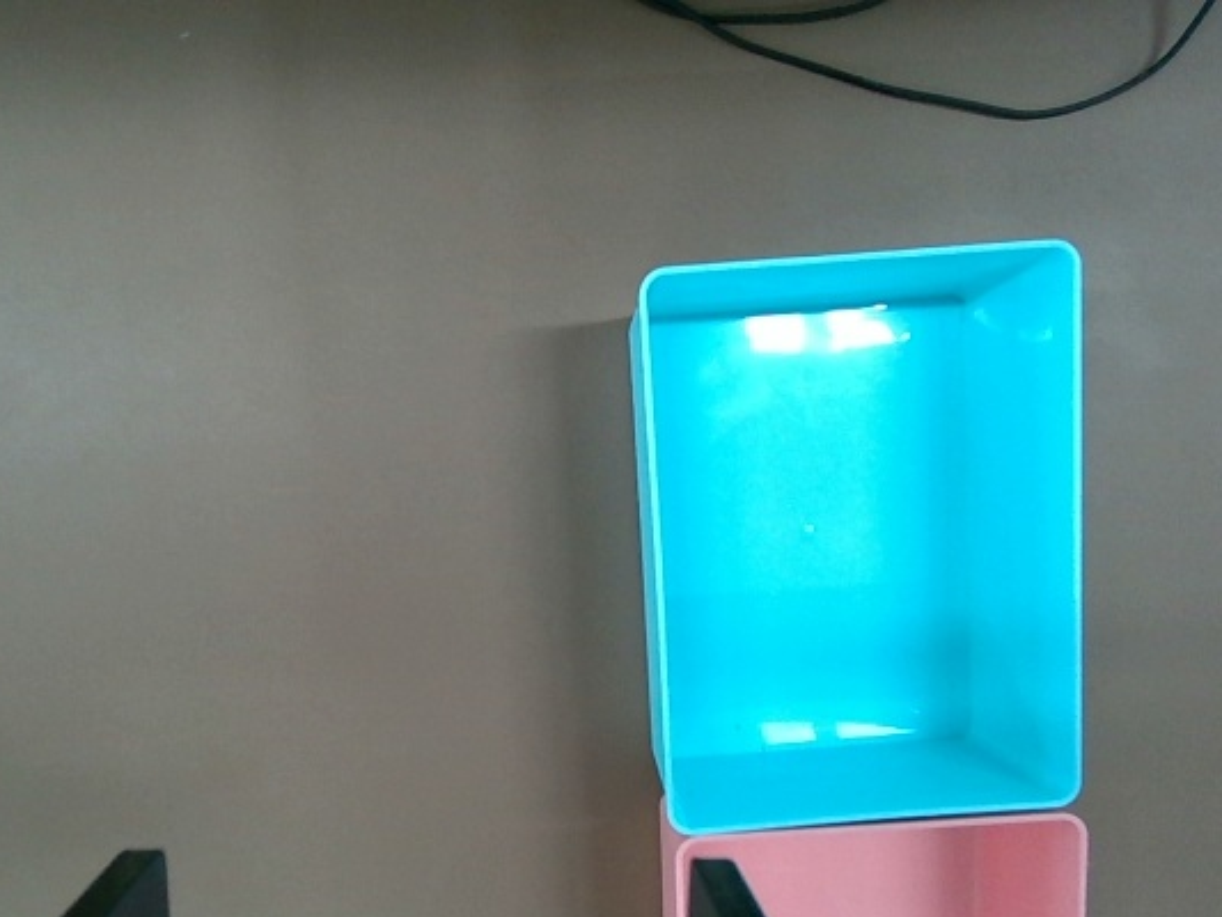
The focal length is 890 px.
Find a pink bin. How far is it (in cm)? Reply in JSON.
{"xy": [959, 911], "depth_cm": 62.2}
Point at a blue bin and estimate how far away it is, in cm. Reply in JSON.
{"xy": [858, 422], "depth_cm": 59.1}
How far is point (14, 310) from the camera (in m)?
0.584
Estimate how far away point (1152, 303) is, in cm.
58.1
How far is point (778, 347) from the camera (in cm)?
58.7
